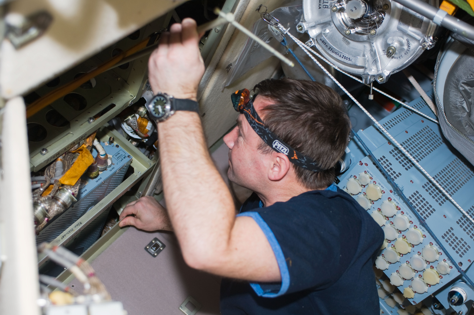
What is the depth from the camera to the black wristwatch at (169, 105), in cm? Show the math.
Edges: (149, 114), (197, 102)
Actual size across the view ≈ 8.0 cm
Apparent size = √((197 - 149)² + (114 - 102)²) = 49 px
Focal length ≈ 550 px
Distance from the camera = focal length × actual size / apparent size = 550 × 8.0 / 49 = 89.8 cm
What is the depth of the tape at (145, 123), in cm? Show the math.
Edges: (137, 119), (150, 129)
Actual size across the view ≈ 5.1 cm
Apparent size = √((150 - 137)² + (129 - 119)²) = 16 px
Distance from the camera = focal length × actual size / apparent size = 550 × 5.1 / 16 = 175.3 cm
